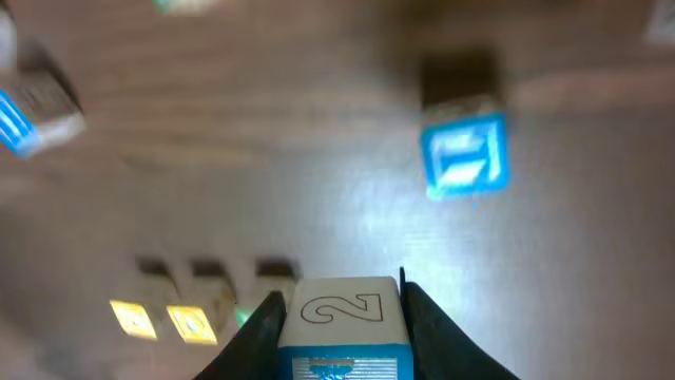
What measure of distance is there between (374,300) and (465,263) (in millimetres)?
114

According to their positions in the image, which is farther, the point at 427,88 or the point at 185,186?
the point at 185,186

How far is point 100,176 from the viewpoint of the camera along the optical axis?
23.2cm

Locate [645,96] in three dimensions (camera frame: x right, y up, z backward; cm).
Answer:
(12.1, 3.6, -13.2)

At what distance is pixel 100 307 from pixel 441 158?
0.331m

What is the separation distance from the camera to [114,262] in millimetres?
271

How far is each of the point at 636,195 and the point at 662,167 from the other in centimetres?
1.5

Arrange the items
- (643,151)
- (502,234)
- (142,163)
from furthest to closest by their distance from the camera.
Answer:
(142,163), (502,234), (643,151)

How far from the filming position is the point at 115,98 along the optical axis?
0.655ft

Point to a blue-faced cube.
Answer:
(463, 158)

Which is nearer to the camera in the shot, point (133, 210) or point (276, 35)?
point (276, 35)

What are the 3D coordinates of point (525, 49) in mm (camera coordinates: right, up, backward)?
(77, 56, -136)

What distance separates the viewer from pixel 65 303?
0.321 meters

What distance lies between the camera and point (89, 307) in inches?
12.34

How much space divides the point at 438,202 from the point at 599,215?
0.072 m

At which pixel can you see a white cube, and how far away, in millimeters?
(343, 323), 81 millimeters

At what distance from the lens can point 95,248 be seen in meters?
0.270

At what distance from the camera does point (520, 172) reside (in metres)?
0.158

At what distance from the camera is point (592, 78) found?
0.440 ft
